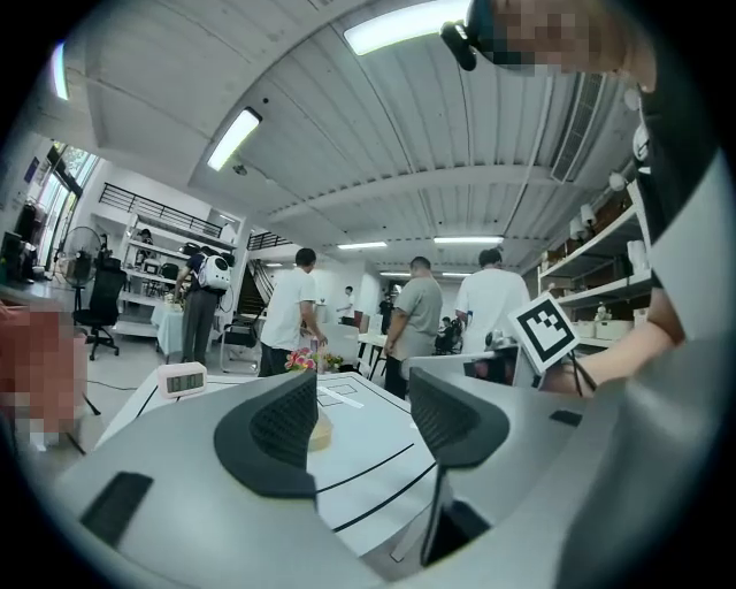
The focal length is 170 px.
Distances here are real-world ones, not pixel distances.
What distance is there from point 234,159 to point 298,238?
2.718 m

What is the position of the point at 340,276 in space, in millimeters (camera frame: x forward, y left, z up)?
(4951, 747, 408)

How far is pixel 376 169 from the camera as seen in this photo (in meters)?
2.041

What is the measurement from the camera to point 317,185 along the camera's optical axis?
2463 millimetres

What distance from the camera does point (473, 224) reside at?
288.1 cm

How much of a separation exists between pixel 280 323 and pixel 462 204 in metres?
2.963

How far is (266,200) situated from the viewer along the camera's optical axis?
2893mm

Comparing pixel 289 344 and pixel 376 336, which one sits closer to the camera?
pixel 289 344

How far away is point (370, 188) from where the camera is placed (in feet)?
7.450

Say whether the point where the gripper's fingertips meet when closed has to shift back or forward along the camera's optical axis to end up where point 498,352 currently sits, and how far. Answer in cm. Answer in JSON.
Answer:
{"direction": "forward", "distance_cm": 3.6}

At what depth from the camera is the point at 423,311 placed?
130.7 cm

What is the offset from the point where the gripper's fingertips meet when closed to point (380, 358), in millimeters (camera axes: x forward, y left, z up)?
(2205, -177, -892)

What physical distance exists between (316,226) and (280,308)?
3112 millimetres

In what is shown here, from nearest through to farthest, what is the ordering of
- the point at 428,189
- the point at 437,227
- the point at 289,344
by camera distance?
the point at 289,344
the point at 428,189
the point at 437,227

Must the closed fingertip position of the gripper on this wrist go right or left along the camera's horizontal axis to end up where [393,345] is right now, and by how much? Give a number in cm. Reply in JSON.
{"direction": "right", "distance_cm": 20.6}

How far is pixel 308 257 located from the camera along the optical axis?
1391 millimetres

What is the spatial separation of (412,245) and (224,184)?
4131 mm

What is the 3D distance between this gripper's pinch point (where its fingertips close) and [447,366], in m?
0.099

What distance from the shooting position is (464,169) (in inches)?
65.66

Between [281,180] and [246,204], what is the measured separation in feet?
4.357

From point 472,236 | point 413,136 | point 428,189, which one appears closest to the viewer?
point 413,136

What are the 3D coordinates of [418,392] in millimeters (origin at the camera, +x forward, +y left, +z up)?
(87, -29, -57)

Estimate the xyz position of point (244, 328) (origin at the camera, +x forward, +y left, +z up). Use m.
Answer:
(1.962, 1.598, -0.494)

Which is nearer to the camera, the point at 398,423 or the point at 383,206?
the point at 398,423

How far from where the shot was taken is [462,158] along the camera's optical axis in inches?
61.97

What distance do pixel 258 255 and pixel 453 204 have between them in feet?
17.942

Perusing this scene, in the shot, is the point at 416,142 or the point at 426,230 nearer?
the point at 416,142
